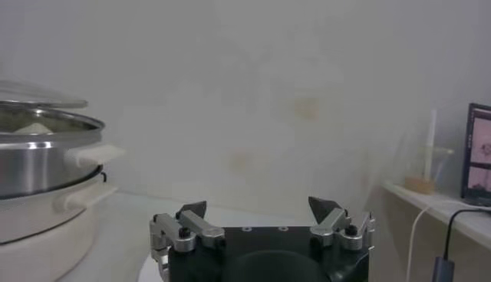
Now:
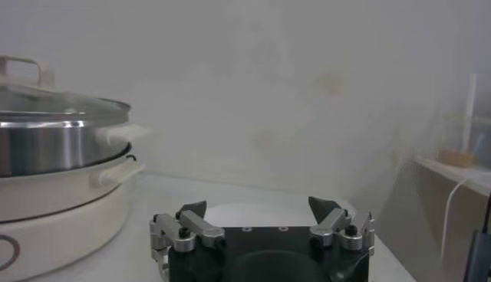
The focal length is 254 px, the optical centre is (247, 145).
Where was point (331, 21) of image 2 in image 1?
[308, 51]
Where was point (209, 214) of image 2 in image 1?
hidden
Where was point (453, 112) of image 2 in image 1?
[416, 141]
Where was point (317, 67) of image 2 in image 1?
[295, 94]
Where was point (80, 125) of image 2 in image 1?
[47, 146]
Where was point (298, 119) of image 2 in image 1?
[274, 142]
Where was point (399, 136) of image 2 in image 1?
[369, 163]
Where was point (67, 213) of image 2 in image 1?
[23, 242]
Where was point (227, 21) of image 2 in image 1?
[209, 44]
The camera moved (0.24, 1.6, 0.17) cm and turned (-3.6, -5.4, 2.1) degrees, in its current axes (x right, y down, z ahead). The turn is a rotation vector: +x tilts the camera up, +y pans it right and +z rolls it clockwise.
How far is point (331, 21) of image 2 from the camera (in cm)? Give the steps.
In image 1: (308, 51)
Lens distortion: small
Without the rotation = (308, 51) rotated by (3.6, 5.4, -2.1) degrees = (332, 27)
Disparity in y = 27 - 21 = 6 px, too small to triangulate
Estimated depth: about 64.3 cm
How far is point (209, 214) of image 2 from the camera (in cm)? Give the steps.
In image 1: hidden, so can't triangulate
Estimated depth: about 50.8 cm
